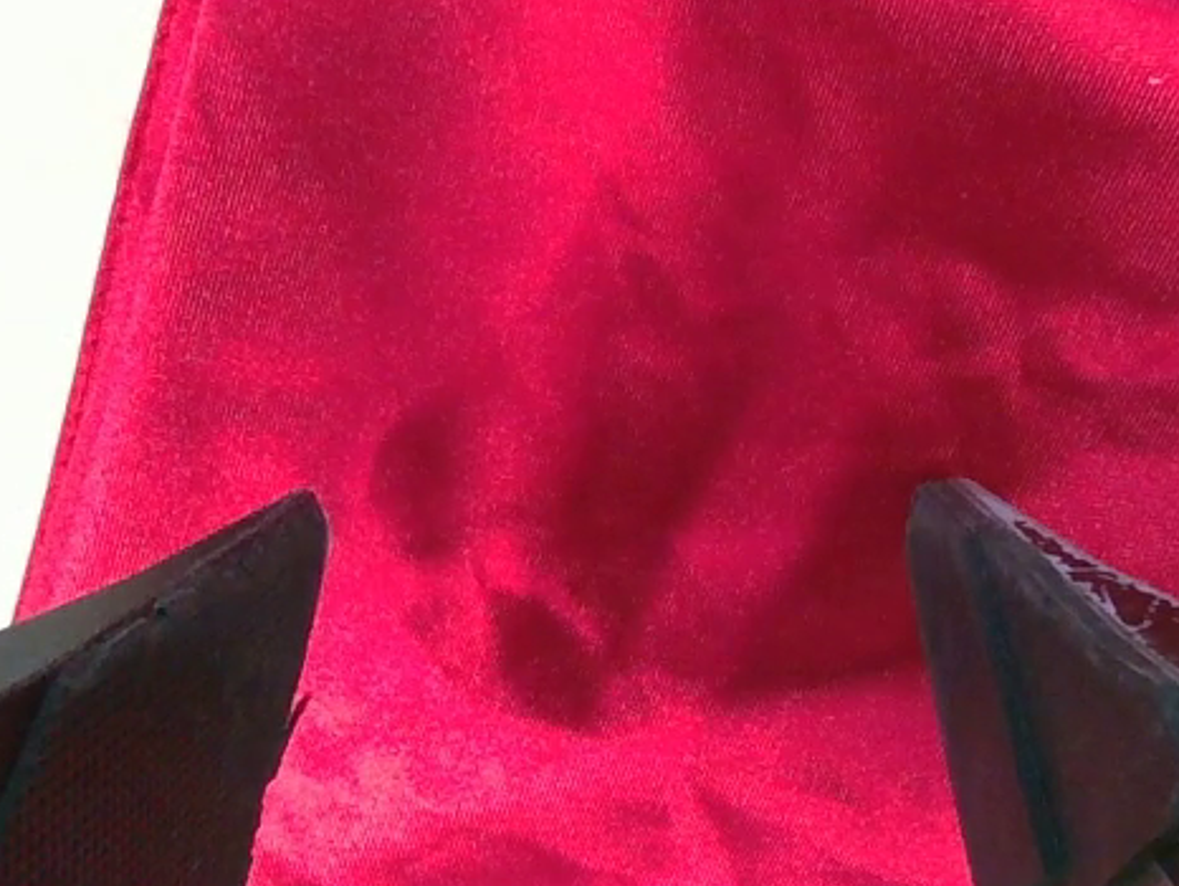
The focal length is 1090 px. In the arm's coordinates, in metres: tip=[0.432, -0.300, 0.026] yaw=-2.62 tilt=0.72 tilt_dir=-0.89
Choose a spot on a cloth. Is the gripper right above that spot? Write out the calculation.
Cloth: at (780, 145)
Where the gripper would land: (645, 484)
Error right in the picture ≈ 0.019 m
Error up in the picture ≈ 0.049 m
Picture right, in the arm's axes = (cos(yaw), sin(yaw)) = (cos(-2.62), sin(-2.62)) = (-0.867, -0.498)
Picture up, in the arm's axes = (-sin(yaw), cos(yaw)) = (0.498, -0.867)
Move = error right × picture right + error up × picture up = 0.019 × (-0.867, -0.498) + 0.049 × (0.498, -0.867) = (0.008, -0.052) m
New position = tip + move = (0.432, -0.300) + (0.008, -0.052) = (0.440, -0.352) m
Length of the move = √(0.008² + (-0.052)²) = 0.053 m
Lined up (within 0.02 m)? 0.053 ≥ 0.02, so no
